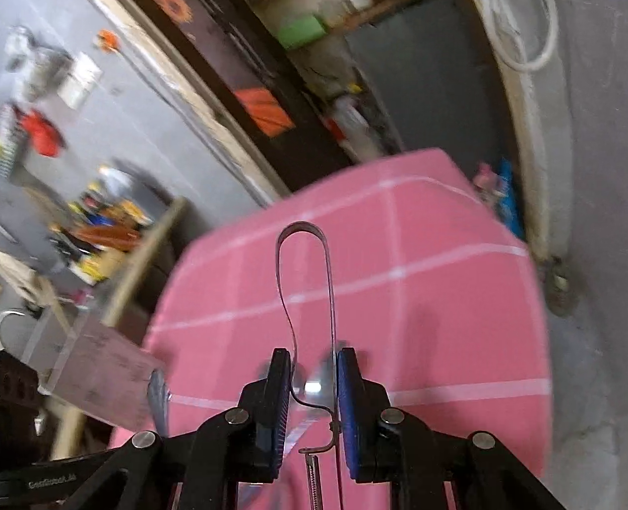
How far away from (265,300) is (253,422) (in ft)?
0.786

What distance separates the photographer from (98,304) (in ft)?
2.576

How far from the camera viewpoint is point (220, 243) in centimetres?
43.2

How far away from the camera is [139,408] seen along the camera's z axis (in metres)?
0.293

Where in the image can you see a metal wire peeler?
(307, 284)

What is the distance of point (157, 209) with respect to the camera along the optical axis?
0.787 metres

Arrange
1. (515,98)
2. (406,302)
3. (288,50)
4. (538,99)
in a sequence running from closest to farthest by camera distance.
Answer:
(406,302)
(538,99)
(515,98)
(288,50)

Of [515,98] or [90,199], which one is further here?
[90,199]

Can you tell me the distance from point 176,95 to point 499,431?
2.666 ft

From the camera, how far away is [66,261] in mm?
788

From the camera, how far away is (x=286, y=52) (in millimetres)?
1468

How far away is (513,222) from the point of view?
87.3 centimetres

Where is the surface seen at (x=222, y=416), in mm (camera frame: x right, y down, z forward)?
(-25, 44, 72)

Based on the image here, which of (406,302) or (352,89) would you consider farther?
(352,89)

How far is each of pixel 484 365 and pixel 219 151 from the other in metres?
0.747

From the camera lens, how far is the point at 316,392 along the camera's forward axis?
201 millimetres

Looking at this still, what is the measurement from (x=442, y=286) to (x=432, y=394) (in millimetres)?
78

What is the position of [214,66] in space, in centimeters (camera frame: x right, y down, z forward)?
(-46.0, -90.5, 119.2)
